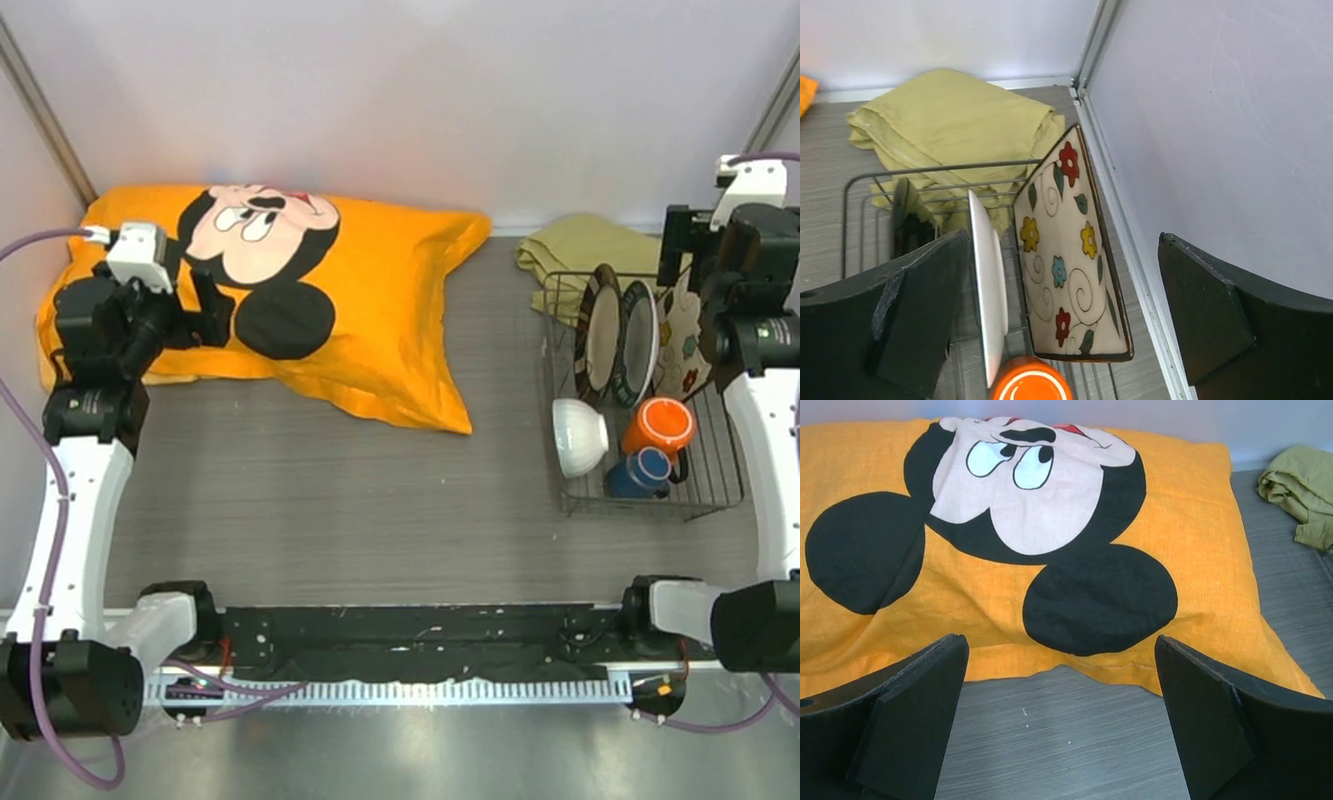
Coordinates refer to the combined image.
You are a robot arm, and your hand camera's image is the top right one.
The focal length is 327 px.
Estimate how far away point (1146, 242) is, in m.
0.551
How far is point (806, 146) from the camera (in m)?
0.461
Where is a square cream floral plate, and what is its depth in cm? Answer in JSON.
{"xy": [1066, 258], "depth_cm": 34.0}
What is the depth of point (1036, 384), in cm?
32.1
